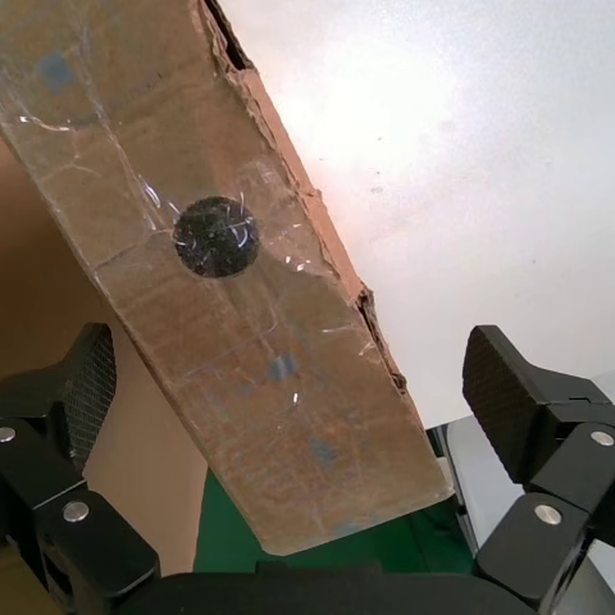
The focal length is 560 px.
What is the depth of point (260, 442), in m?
0.146
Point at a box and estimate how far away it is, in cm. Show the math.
Location: (226, 295)
Opposite edges: (105, 297), (303, 172)
Apparent size = sqrt((303 - 105)^2 + (297 - 172)^2) = 234 px
Physical size: about 5.5 cm
Distance from the camera = focal length * physical size / apparent size = 560 * 5.5 / 234 = 13.2 cm
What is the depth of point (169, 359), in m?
0.138
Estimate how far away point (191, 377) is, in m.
0.140
